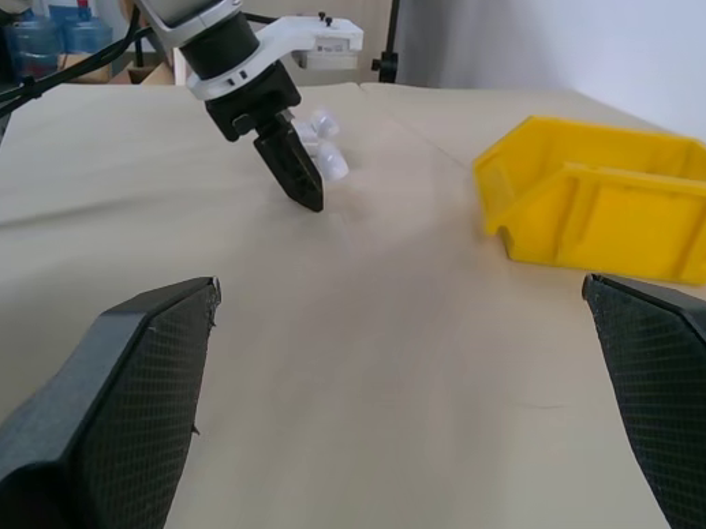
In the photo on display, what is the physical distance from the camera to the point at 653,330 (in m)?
0.078

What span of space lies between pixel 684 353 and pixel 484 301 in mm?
267

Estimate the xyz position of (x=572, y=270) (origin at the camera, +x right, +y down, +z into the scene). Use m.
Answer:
(0.156, 0.004, 0.375)

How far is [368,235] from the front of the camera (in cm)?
39.4

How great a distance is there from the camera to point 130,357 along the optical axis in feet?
0.221

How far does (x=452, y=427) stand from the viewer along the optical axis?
0.244m

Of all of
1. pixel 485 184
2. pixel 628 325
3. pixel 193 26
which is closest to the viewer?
pixel 628 325

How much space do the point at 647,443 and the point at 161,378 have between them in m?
0.072

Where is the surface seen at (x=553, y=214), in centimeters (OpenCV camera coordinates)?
(13.2, -3.3, 35.0)

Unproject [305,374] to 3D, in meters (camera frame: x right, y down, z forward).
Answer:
(-0.023, 0.054, 0.265)

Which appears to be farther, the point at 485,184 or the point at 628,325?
the point at 485,184

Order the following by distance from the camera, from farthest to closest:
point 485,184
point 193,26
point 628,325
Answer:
point 485,184 > point 193,26 > point 628,325

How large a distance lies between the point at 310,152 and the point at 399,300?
179 millimetres

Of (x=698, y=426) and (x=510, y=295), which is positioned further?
(x=510, y=295)

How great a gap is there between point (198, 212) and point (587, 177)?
0.268 m

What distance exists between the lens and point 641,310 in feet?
0.267

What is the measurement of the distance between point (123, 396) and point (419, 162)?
18.88 inches

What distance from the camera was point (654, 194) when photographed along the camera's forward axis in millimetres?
336

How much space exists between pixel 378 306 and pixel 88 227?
8.17 inches

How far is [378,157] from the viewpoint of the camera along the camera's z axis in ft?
1.710

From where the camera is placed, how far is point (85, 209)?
0.392m

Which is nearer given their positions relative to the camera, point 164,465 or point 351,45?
point 164,465

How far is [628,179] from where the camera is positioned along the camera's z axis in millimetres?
327
